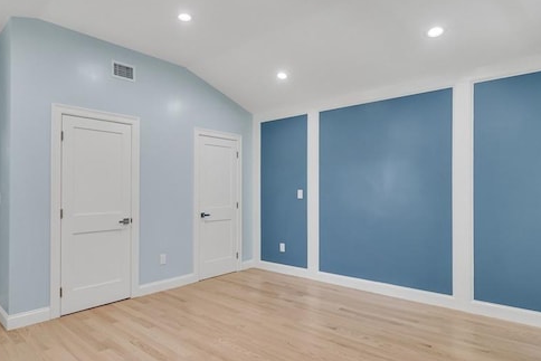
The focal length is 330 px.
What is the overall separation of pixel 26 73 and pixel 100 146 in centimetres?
98

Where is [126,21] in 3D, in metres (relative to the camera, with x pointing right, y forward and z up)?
(-1.48, 3.28, 1.62)

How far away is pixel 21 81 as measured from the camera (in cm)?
300

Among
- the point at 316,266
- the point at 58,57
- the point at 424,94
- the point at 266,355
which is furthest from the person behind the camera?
the point at 316,266

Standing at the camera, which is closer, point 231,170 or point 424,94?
point 424,94

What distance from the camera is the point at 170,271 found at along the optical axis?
4.30 meters

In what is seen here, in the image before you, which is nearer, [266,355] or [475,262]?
[266,355]

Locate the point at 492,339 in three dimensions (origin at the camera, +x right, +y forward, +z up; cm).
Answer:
(196, 310, -142)

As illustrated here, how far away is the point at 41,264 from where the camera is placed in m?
3.08

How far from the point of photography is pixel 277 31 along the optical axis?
368 centimetres

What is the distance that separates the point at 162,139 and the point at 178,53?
3.62ft

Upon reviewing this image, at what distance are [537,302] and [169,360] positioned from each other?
3.54 meters

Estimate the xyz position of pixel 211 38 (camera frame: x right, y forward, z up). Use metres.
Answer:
(-0.69, 3.75, 1.62)

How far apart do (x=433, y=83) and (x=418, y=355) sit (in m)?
2.98

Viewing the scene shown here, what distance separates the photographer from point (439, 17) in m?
3.20

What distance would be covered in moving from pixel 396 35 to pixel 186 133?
2808 mm

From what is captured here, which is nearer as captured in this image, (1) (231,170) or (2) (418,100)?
(2) (418,100)

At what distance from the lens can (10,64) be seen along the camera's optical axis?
2.96 metres

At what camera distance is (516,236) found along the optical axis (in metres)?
3.59

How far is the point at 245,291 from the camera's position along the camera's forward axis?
14.2 ft

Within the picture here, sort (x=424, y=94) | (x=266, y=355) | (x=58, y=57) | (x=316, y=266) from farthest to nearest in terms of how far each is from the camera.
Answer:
(x=316, y=266) > (x=424, y=94) > (x=58, y=57) > (x=266, y=355)

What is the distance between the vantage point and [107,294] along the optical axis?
3597 mm

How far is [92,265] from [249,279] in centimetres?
226
